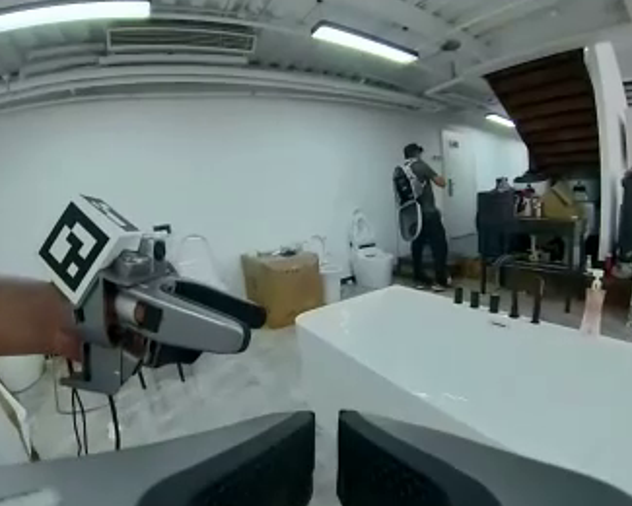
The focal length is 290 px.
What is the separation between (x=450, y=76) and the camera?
11.010 feet

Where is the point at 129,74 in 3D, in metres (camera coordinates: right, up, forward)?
(-1.674, 1.607, 2.198)

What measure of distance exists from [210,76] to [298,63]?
1.193 m

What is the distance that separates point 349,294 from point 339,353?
262.1 cm

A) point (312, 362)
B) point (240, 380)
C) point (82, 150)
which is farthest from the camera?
point (82, 150)

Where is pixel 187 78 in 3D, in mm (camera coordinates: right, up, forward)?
(-1221, 1657, 2481)

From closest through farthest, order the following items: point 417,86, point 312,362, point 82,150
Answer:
1. point 312,362
2. point 82,150
3. point 417,86

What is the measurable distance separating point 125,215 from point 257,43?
7.229 ft

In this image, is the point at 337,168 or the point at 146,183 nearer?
the point at 146,183

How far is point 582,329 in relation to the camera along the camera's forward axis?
2.774 feet

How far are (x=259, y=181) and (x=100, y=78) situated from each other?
1932mm

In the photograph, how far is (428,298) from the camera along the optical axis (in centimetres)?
152.7

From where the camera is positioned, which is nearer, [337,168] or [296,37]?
[296,37]

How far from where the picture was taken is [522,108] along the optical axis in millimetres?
3469

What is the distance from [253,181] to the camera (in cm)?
331.8

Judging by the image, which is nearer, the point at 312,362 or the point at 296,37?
the point at 312,362

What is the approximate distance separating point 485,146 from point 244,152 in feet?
15.793

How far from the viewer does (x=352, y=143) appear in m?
3.872

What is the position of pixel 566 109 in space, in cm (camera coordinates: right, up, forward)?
(326.1, 194.6, 293.3)

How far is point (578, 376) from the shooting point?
689mm

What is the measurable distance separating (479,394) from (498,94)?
14.191 feet

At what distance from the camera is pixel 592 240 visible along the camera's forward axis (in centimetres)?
255.0

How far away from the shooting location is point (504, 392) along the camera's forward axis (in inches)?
27.05
